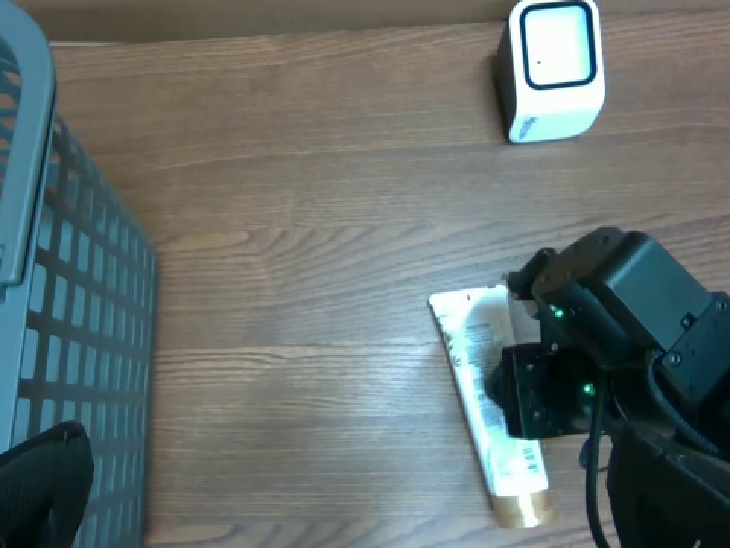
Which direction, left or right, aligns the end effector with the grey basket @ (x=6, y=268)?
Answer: left
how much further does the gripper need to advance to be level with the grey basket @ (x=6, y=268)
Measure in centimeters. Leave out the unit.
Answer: 13.4
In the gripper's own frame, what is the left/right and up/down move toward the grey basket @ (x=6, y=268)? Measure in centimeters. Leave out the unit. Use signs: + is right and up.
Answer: [-15.5, -2.5]
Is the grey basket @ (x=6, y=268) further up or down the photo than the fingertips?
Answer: up
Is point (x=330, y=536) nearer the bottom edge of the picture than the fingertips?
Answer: yes
